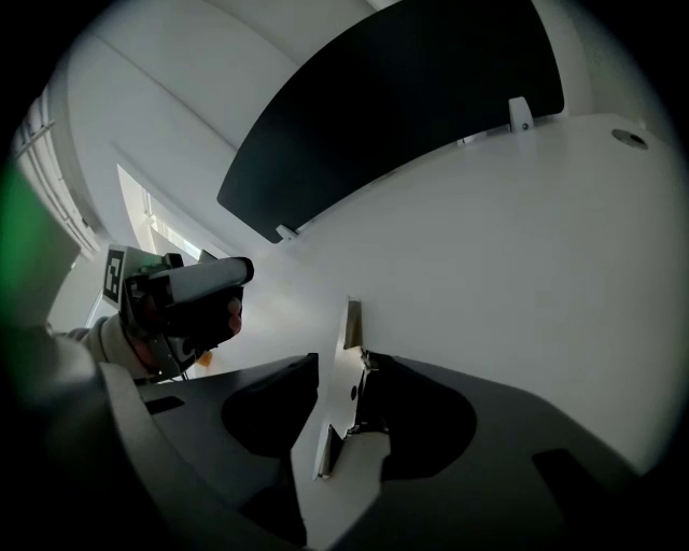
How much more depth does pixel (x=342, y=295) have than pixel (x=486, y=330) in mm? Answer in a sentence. The additional distance from the camera to pixel (x=342, y=295), beyond pixel (x=486, y=330), is 125 mm.
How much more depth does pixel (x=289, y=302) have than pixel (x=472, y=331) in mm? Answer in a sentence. The additional distance from the camera to pixel (x=289, y=302), beyond pixel (x=472, y=331), is 206 mm.
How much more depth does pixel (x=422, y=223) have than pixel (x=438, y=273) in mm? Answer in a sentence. The additional distance from the camera to pixel (x=422, y=223), beyond pixel (x=438, y=273), is 44 mm.
